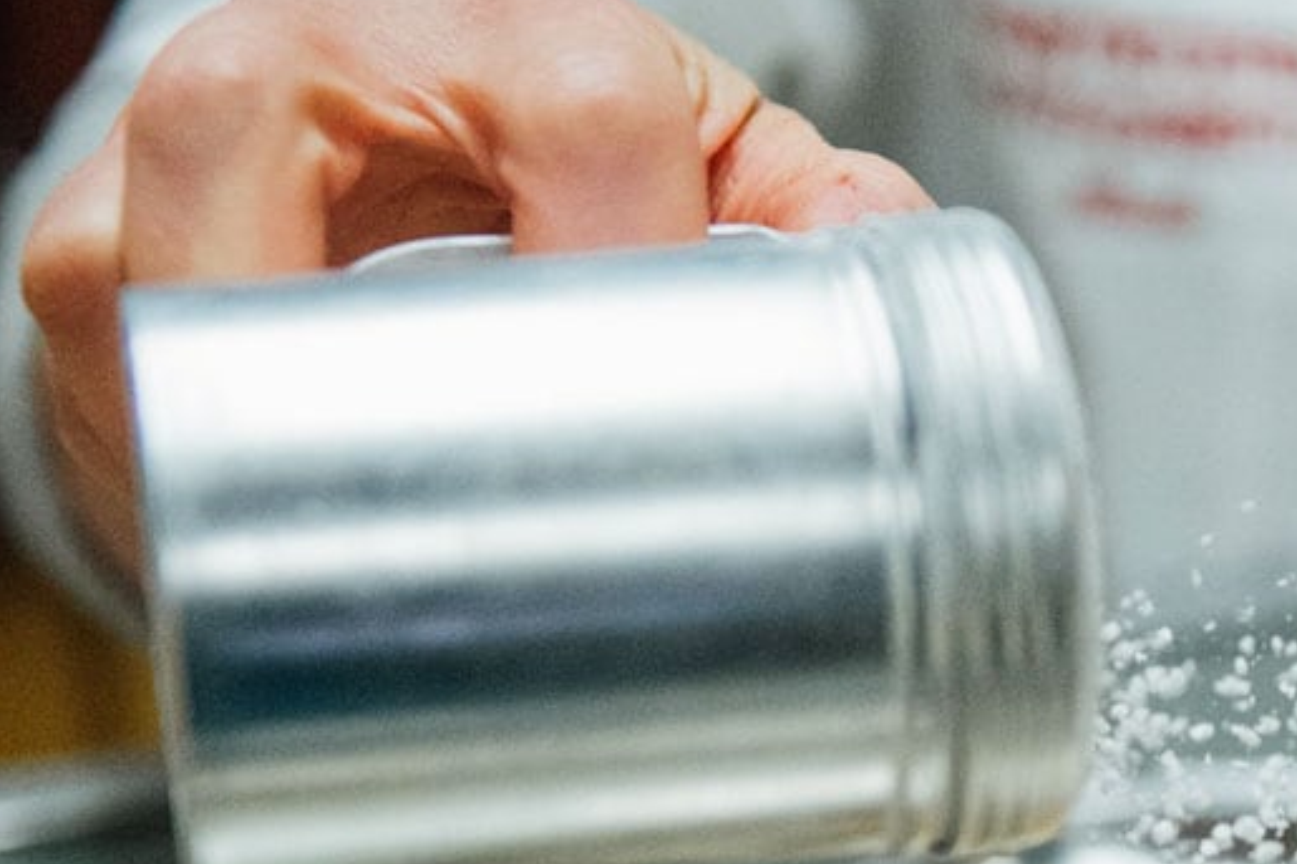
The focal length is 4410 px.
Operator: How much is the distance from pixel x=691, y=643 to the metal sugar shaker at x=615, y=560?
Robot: Straight line: 1.2cm.
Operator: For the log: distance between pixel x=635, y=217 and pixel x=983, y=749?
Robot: 7.3cm
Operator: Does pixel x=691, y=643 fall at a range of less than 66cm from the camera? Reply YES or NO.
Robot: YES.
